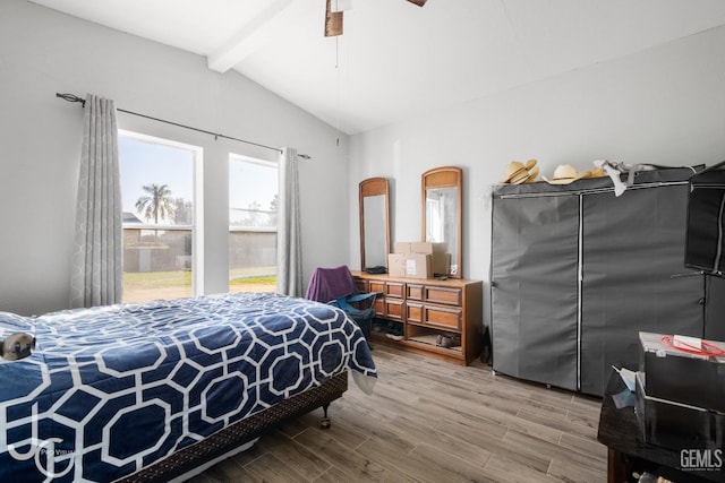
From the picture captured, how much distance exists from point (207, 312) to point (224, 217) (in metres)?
1.57

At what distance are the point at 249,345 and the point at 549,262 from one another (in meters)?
2.38

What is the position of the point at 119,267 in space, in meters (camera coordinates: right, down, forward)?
(-1.97, 0.21, 2.60)

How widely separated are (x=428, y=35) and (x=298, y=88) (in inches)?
65.9

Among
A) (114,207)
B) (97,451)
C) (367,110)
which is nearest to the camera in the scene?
(97,451)

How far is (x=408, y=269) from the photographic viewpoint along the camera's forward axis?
3.74 metres

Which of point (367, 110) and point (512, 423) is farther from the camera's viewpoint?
point (367, 110)

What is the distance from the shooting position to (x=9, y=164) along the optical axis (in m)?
2.26

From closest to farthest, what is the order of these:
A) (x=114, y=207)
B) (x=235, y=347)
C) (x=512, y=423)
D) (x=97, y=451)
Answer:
(x=97, y=451)
(x=235, y=347)
(x=512, y=423)
(x=114, y=207)

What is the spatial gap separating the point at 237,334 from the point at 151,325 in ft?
1.81

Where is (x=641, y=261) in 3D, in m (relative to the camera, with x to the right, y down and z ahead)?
(2.00, 0.15, 2.30)

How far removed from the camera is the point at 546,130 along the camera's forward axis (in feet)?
10.1

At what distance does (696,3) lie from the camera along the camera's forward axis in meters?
2.15

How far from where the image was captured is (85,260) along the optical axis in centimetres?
246

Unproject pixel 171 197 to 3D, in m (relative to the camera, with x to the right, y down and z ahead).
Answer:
(-1.90, -0.44, 3.19)

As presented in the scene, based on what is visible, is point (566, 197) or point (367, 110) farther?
point (367, 110)

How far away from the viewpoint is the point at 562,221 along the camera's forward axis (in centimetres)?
259

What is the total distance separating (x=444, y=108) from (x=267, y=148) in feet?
6.98

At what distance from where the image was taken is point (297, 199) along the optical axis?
12.7 feet

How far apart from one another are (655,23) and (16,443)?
4118 mm

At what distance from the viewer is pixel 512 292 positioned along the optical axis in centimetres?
286

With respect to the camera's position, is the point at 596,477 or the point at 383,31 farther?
the point at 383,31

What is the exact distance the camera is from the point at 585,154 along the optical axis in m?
2.88
